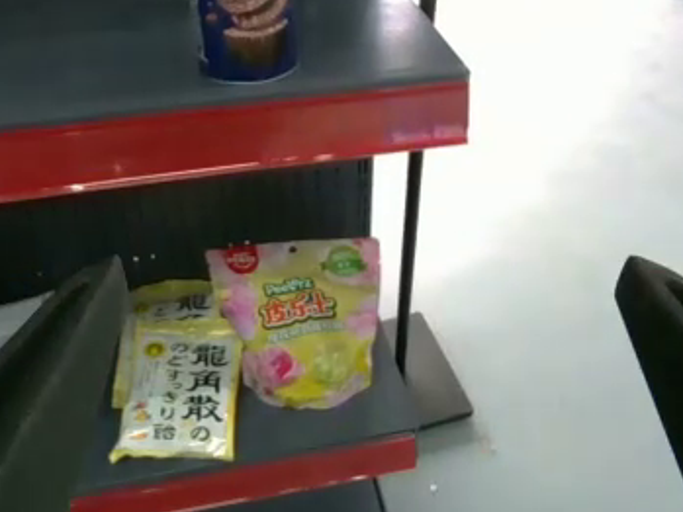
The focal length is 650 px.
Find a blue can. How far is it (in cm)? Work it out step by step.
Pixel: (263, 38)
Endpoints: (199, 16), (293, 12)
Size in the image = √((293 - 199)² + (16 - 12)²) = 94 px
Real size ≈ 5.6 cm
Depth = focal length · real size / size in the image = 650 · 5.6 / 94 = 38.7 cm
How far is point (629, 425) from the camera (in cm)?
137.5
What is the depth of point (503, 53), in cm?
252.0
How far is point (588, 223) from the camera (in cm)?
184.7
